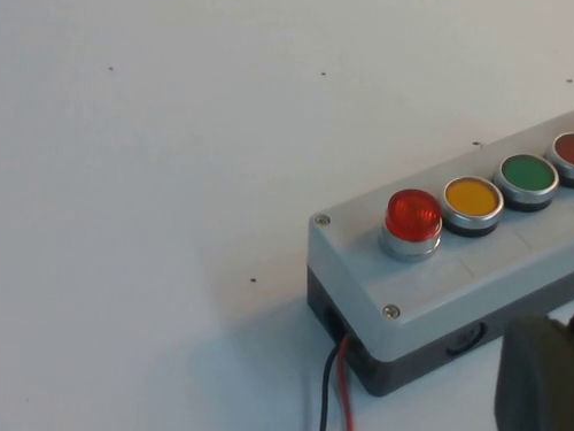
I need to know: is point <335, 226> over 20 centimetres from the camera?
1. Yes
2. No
1. Yes

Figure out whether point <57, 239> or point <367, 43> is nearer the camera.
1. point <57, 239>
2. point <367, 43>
1. point <57, 239>

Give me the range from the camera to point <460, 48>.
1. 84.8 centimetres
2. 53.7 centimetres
2. 53.7 centimetres

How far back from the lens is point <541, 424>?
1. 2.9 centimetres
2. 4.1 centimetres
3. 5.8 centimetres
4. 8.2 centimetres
4. 8.2 centimetres

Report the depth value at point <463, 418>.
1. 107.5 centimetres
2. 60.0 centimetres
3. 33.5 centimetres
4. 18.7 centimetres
3. 33.5 centimetres

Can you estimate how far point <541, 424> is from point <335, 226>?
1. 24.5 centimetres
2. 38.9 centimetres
1. 24.5 centimetres

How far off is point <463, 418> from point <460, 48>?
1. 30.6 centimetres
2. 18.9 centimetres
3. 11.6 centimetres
1. 30.6 centimetres

